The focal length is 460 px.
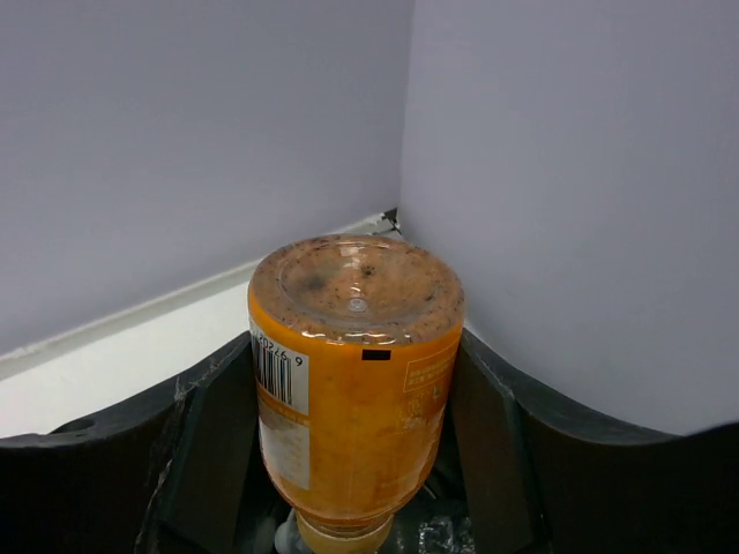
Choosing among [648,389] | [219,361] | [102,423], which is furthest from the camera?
[648,389]

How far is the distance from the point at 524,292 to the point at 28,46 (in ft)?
1.72

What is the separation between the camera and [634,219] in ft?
1.17

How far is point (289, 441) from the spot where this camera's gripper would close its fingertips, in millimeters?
39

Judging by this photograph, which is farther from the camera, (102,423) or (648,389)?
(648,389)

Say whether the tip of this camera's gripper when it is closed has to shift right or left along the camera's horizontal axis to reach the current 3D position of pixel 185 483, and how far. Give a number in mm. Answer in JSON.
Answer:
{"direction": "left", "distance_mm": 30}

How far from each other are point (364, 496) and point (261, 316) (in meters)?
0.06

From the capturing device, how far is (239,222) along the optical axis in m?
0.61

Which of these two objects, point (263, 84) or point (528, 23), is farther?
point (263, 84)

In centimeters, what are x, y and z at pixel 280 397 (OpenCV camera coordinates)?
(-2.4, 3.0, 11.8)

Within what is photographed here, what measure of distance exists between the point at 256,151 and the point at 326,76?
12.0 centimetres

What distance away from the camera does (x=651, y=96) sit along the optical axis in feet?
1.01

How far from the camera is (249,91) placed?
1.612ft

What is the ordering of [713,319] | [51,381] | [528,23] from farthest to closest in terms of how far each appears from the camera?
[51,381] → [528,23] → [713,319]

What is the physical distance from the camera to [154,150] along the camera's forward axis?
48.6cm

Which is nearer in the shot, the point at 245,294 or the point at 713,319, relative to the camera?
the point at 713,319

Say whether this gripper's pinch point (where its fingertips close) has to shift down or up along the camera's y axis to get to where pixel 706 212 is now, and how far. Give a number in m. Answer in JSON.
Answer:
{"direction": "up", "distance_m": 0.065}

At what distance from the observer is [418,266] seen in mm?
139

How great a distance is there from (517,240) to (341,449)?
0.42 meters

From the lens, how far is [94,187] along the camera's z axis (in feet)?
1.58

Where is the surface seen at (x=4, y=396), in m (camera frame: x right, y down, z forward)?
(-0.434, 0.137, 0.532)

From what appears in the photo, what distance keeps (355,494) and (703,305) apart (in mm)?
324

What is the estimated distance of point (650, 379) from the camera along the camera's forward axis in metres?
0.40

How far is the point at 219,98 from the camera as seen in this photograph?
0.48m

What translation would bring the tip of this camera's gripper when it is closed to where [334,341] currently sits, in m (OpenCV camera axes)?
(-0.003, -0.006, -0.047)

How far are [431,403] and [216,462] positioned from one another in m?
0.06

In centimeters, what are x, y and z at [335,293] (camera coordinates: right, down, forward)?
(-1.0, 0.4, 13.0)
